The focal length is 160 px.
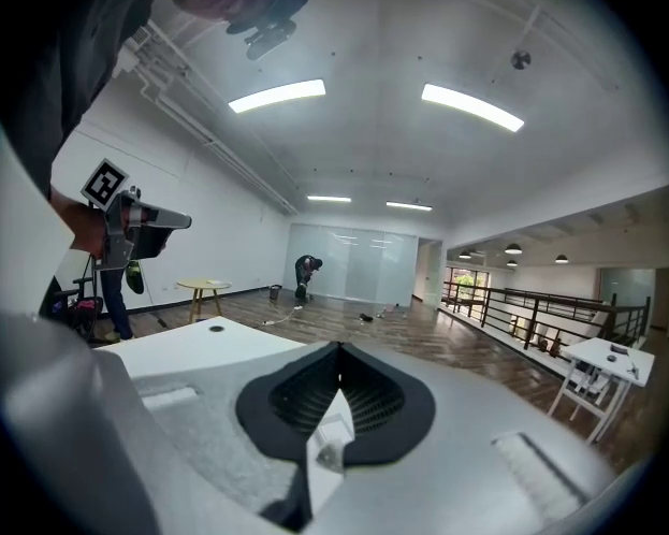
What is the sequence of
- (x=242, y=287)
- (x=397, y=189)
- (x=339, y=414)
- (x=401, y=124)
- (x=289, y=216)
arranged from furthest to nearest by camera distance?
1. (x=289, y=216)
2. (x=397, y=189)
3. (x=242, y=287)
4. (x=401, y=124)
5. (x=339, y=414)

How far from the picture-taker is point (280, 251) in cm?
488.9

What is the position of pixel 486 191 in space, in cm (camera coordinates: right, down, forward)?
(327.1, -164.9, 251.9)

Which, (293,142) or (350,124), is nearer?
(350,124)

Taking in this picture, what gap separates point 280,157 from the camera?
3374 millimetres

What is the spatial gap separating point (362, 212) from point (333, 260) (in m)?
1.702

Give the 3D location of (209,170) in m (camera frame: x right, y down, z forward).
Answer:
(-2.168, -1.672, 2.207)

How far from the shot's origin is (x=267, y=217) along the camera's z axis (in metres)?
4.090

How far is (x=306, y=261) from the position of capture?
3.649 meters

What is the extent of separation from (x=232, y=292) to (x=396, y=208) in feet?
16.042

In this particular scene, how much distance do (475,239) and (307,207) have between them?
15.500ft

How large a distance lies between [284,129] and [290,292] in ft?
12.930

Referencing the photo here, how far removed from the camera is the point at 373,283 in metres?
4.621

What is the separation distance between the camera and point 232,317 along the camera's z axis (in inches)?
88.02

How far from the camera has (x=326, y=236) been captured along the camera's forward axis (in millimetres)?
4881

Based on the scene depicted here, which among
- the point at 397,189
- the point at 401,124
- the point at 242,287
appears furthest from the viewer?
the point at 397,189

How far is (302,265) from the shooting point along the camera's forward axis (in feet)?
12.095

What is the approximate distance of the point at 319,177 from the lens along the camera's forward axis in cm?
395.9

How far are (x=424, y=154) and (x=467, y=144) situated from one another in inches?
33.68

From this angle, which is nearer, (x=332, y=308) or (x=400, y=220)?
(x=332, y=308)

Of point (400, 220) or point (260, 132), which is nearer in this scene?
point (260, 132)

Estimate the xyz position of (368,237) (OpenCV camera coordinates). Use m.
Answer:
(1.007, -0.870, 4.681)

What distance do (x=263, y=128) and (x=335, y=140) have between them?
1406mm
